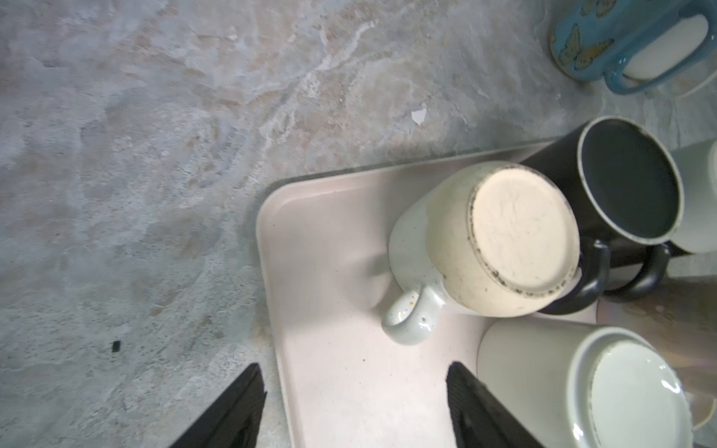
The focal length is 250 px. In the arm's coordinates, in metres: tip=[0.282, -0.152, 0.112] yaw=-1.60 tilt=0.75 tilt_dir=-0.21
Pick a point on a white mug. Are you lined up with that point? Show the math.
White mug: at (484, 245)
Where the gripper would land, going straight down: (329, 340)
Error right in the image ≈ 0.071 m
Error up in the image ≈ 0.051 m
Image right, in the arm's axes = (cos(yaw), sin(yaw)) = (cos(-1.60), sin(-1.60)) = (-0.029, -1.000)
Image up, in the arm's axes = (-sin(yaw), cos(yaw)) = (1.000, -0.029)
Move = error right * image right + error up * image up = 0.071 * (-0.029, -1.000) + 0.051 * (1.000, -0.029) = (0.049, -0.072) m
Goal = tip + move = (0.282, -0.152) + (0.049, -0.072) = (0.331, -0.224) m
Length of the move = sqrt(0.049^2 + (-0.072)^2) = 0.087 m
Lined up (within 0.02 m)? 0.087 >= 0.02, so no
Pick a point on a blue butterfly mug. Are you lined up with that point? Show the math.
Blue butterfly mug: at (606, 30)
Where the gripper would land, going straight down: (329, 340)
Error right in the image ≈ 0.274 m
Error up in the image ≈ 0.278 m
Image right, in the arm's axes = (cos(yaw), sin(yaw)) = (cos(-1.60), sin(-1.60)) = (-0.029, -1.000)
Image up, in the arm's axes = (-sin(yaw), cos(yaw)) = (1.000, -0.029)
Move = error right * image right + error up * image up = 0.274 * (-0.029, -1.000) + 0.278 * (1.000, -0.029) = (0.270, -0.282) m
Goal = tip + move = (0.282, -0.152) + (0.270, -0.282) = (0.552, -0.434) m
Length of the move = sqrt(0.270^2 + (-0.282)^2) = 0.390 m
Lined up (within 0.02 m)? 0.390 >= 0.02, so no
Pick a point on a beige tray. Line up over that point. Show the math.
Beige tray: at (362, 386)
Where the gripper would land, going straight down: (329, 340)
Error right in the image ≈ 0.026 m
Error up in the image ≈ -0.031 m
Image right, in the arm's axes = (cos(yaw), sin(yaw)) = (cos(-1.60), sin(-1.60)) = (-0.029, -1.000)
Image up, in the arm's axes = (-sin(yaw), cos(yaw)) = (1.000, -0.029)
Move = error right * image right + error up * image up = 0.026 * (-0.029, -1.000) + (-0.031) * (1.000, -0.029) = (-0.032, -0.025) m
Goal = tip + move = (0.282, -0.152) + (-0.032, -0.025) = (0.250, -0.177) m
Length of the move = sqrt((-0.032)^2 + (-0.025)^2) = 0.041 m
Already lined up (within 0.02 m)? 0.041 >= 0.02, so no
